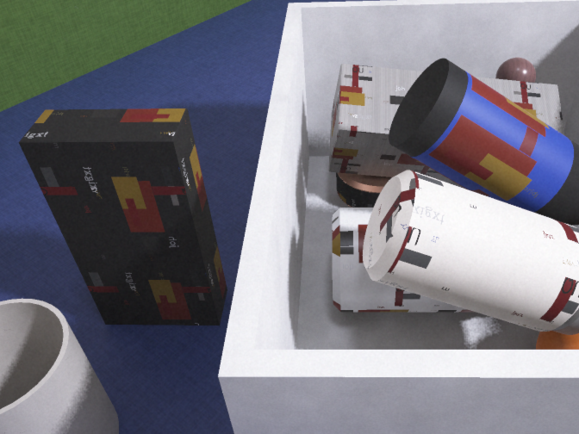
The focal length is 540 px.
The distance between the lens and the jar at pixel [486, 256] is 29.2 centimeters.
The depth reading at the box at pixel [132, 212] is 36.6 centimeters.
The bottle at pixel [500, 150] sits 33.3 centimeters from the camera.
